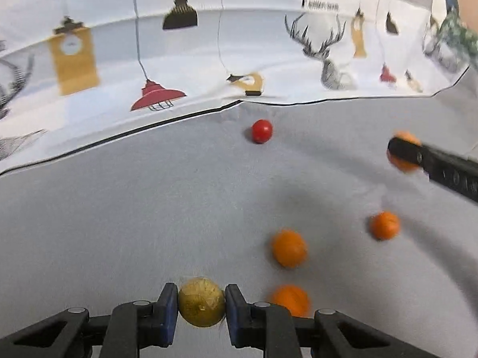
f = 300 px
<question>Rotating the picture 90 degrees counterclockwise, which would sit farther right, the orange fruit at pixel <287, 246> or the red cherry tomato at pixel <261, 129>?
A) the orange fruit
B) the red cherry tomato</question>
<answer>A</answer>
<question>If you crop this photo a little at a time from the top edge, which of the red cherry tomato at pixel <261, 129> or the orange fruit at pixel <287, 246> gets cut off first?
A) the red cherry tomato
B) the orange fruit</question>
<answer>A</answer>
